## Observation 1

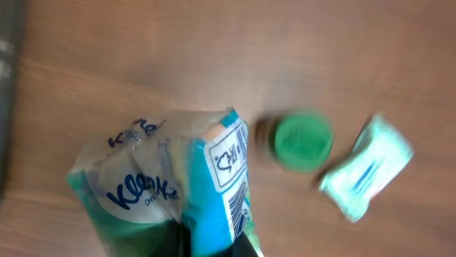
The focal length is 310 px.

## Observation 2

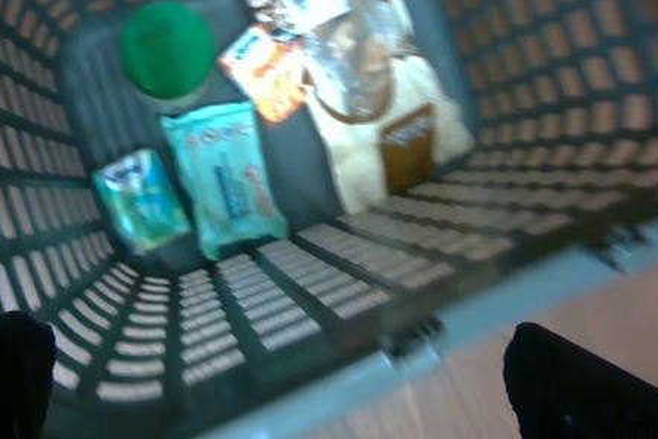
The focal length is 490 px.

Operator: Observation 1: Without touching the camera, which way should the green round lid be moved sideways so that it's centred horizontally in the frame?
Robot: left
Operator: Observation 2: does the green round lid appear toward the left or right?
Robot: left
